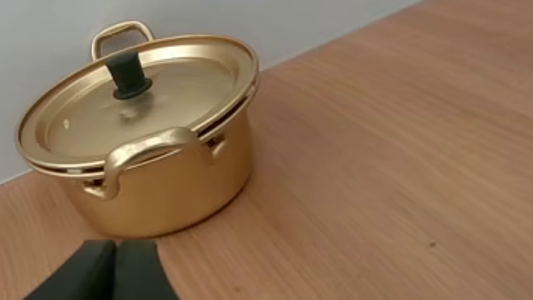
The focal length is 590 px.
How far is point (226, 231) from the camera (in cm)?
36.4
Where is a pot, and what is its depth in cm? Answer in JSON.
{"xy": [149, 175], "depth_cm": 33.2}
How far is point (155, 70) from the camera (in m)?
0.428
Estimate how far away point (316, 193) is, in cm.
37.0
